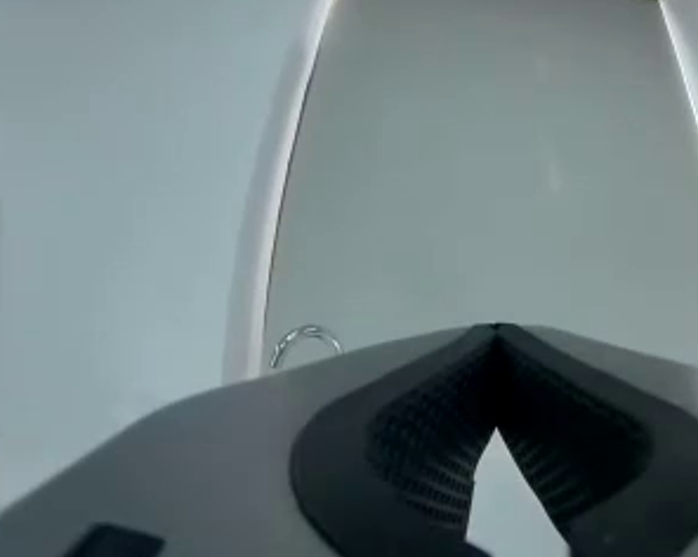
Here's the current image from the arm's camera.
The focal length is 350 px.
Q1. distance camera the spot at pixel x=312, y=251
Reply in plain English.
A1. Roughly 39 inches from the viewpoint.

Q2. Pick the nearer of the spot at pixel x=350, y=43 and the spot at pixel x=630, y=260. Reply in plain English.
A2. The spot at pixel x=630, y=260, by the look of it.

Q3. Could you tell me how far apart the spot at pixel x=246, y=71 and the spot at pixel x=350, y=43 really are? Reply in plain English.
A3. Best guess: 15 inches.

